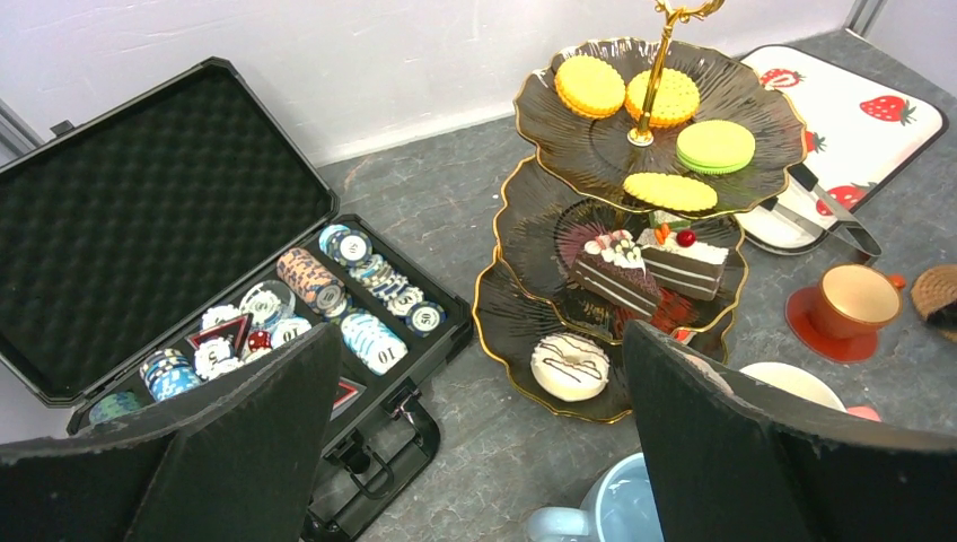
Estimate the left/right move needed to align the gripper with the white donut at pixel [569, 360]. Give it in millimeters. right: 78 millimeters
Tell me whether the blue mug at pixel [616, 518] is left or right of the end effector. right
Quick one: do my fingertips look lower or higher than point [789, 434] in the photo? higher
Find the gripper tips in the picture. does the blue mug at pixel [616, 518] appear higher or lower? lower
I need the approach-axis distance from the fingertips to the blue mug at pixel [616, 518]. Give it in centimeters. 1.0 centimeters
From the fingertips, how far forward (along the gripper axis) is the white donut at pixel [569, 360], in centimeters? 13.6 centimeters
